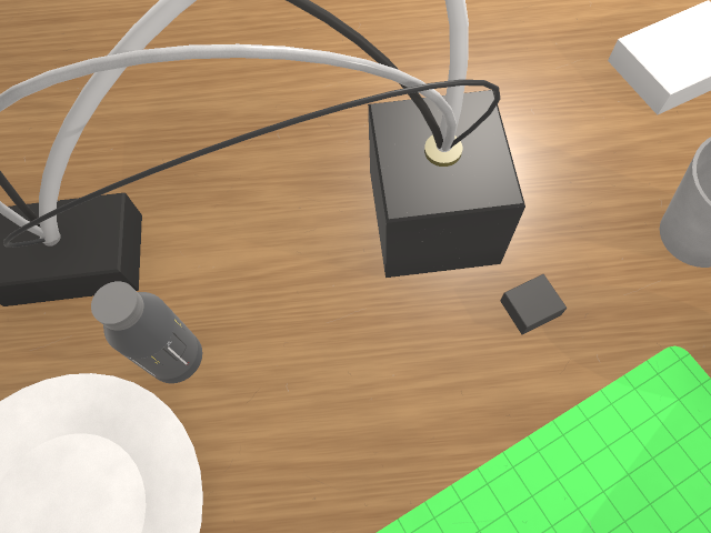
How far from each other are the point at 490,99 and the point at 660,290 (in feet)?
0.729

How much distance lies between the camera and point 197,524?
16.96 inches

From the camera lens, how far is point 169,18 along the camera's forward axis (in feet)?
1.130

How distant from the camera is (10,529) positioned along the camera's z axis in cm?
44.4

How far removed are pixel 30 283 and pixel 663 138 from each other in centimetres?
59.5

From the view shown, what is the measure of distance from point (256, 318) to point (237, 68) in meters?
0.289

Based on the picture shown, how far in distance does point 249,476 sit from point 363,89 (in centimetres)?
39.4

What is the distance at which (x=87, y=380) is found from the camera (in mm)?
480

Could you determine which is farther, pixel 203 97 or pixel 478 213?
pixel 203 97

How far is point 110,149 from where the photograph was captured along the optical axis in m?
0.595

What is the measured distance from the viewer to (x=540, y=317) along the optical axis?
481mm

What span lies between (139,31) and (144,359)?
0.727ft

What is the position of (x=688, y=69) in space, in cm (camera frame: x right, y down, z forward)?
(32.2, -19.1, 56.9)

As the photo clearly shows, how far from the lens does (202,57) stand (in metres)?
0.292

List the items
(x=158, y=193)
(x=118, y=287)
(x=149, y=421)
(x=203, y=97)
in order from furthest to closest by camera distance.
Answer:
(x=203, y=97) > (x=158, y=193) > (x=149, y=421) > (x=118, y=287)

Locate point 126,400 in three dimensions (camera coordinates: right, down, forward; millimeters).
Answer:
(-185, 108, 474)

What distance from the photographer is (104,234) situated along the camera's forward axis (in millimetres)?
502

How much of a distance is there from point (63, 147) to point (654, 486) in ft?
1.618

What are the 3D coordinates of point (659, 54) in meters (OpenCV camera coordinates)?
(0.299, -0.208, 0.578)

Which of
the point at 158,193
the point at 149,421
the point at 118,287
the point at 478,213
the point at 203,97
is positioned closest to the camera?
the point at 118,287

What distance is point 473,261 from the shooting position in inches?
20.09

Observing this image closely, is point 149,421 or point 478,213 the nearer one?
point 478,213
